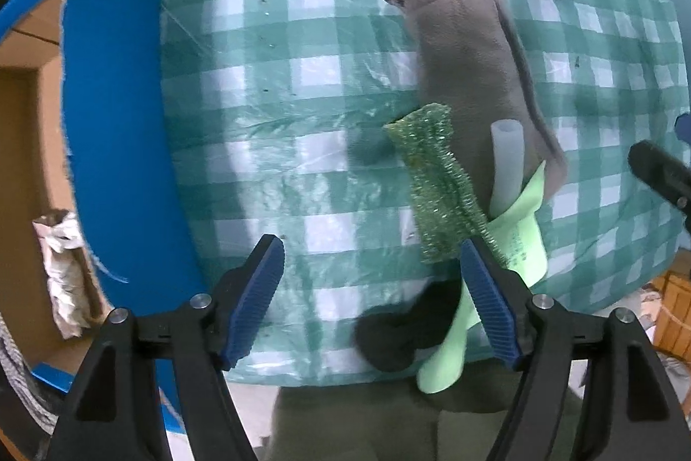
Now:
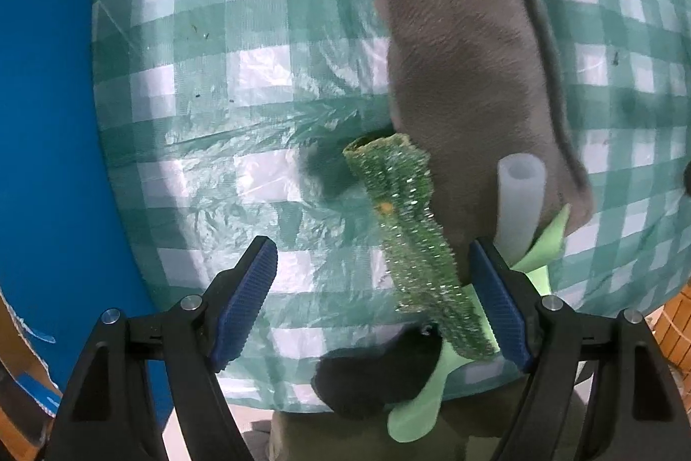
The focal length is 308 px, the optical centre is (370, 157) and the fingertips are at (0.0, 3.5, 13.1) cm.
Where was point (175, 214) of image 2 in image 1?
[237, 187]
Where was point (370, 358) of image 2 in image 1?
[400, 313]
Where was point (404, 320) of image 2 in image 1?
[427, 274]
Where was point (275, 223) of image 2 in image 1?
[326, 189]
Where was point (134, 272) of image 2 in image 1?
[189, 245]
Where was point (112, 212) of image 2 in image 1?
[174, 188]
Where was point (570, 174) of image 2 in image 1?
[545, 142]
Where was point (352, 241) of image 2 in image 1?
[386, 203]
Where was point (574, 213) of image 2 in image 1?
[551, 171]
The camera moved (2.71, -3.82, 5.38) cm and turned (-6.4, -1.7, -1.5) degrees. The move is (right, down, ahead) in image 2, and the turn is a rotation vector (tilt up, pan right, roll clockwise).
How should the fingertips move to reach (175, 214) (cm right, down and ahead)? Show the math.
Match in image 1: (237, 187)
Lens distortion: too large to triangulate
Estimated depth ~ 15.6 cm
Right of the camera ~ -11.7 cm
Down from the camera ~ 3.4 cm
Offset = (right, down, depth) - fingertips = (-11.7, 3.4, 15.6) - (0.0, 3.5, 13.1) = (-11.7, -0.1, 2.5) cm
If I closed now, would that point be between the fingertips? no
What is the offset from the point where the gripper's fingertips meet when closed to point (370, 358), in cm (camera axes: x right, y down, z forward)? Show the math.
Match in image 1: (400, 313)
Lens distortion: too large to triangulate
Estimated depth ~ 17.5 cm
Right of the camera ~ 0.0 cm
Down from the camera ~ 13.4 cm
Offset = (right, down, depth) - fingertips = (0.0, 13.4, 17.5) - (0.0, 3.5, 13.1) = (0.0, 9.9, 4.4) cm
If I closed now, would that point be between the fingertips? no
